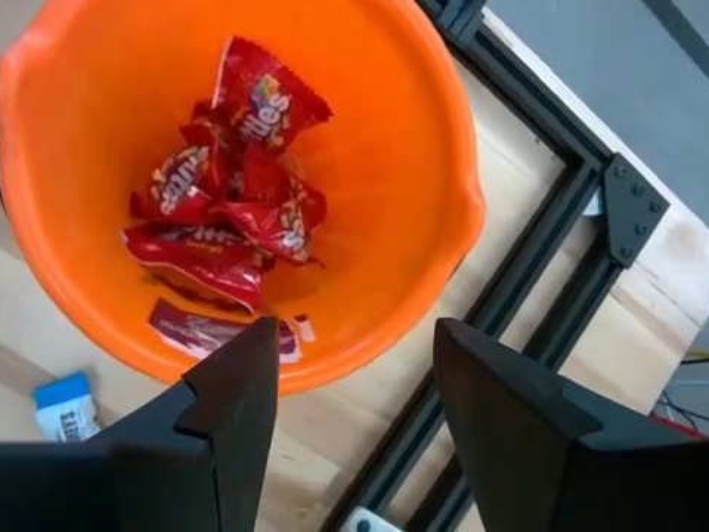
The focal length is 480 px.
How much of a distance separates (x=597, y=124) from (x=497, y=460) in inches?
13.69

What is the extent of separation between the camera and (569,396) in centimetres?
7.3

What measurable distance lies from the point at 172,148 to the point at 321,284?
0.387ft

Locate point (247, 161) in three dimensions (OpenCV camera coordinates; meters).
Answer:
(-0.058, -0.056, 0.257)

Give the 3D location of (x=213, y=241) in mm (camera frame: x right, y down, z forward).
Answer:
(-72, -13, 241)

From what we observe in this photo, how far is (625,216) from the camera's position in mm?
352

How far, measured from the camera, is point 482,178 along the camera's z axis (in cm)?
34.2

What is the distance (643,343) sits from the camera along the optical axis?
0.394 metres

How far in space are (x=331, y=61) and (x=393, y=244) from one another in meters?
0.089

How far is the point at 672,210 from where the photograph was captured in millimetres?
393

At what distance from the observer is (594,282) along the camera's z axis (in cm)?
35.3

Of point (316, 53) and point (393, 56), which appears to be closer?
point (393, 56)

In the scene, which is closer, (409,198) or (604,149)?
(409,198)

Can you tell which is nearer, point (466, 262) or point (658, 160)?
point (466, 262)

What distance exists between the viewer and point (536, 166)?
0.354 meters

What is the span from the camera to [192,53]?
0.212 meters

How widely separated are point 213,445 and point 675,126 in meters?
1.769

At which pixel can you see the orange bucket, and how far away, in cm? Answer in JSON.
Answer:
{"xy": [445, 135], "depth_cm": 19.3}
